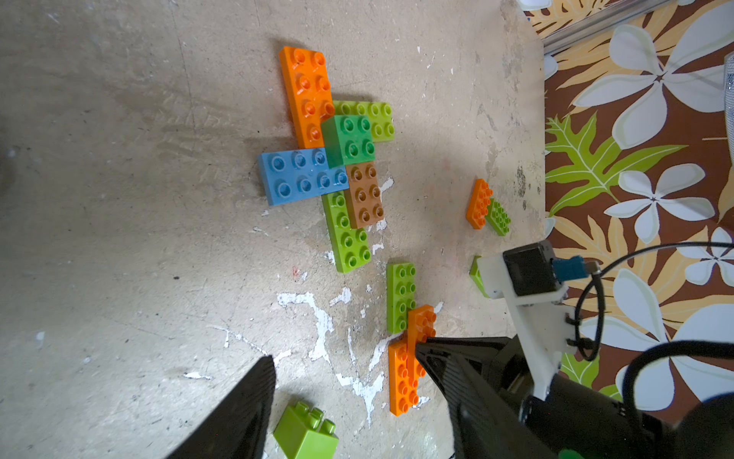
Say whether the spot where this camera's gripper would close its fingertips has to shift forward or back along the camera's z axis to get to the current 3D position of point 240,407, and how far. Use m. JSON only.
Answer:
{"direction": "back", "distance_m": 0.027}

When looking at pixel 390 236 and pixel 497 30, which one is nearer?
pixel 390 236

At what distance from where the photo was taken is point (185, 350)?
151 millimetres

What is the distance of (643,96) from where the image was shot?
54.1 centimetres

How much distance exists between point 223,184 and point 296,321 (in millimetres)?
105

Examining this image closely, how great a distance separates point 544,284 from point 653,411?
652 millimetres

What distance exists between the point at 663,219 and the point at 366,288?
65.5 centimetres

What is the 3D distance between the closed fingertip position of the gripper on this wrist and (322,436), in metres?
0.12

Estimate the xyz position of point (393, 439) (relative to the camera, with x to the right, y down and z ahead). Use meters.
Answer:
(0.031, 0.207, 0.266)

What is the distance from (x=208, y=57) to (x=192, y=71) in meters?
0.01

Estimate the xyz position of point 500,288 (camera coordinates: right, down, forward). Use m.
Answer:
(0.100, 0.044, 0.188)

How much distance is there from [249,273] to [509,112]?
50.5cm

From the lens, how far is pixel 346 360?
22.6cm

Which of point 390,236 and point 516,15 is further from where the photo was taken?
point 516,15

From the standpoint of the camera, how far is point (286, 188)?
170 mm

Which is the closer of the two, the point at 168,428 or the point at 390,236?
the point at 168,428

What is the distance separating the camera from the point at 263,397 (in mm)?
83

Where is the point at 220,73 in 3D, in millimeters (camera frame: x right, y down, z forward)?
(-91, -90, 163)

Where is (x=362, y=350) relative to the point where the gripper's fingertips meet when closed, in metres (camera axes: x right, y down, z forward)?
(-0.002, 0.058, 0.143)

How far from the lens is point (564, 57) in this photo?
0.65 meters

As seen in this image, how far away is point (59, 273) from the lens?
0.392 ft

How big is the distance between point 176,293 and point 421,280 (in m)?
0.23

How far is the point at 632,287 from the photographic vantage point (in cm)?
54.1

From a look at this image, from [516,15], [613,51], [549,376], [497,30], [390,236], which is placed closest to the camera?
[549,376]

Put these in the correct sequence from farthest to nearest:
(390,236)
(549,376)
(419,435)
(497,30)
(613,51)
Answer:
(613,51)
(497,30)
(419,435)
(390,236)
(549,376)

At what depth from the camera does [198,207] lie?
155 mm

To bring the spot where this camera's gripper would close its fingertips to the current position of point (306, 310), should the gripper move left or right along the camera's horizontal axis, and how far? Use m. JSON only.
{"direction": "left", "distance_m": 0.045}
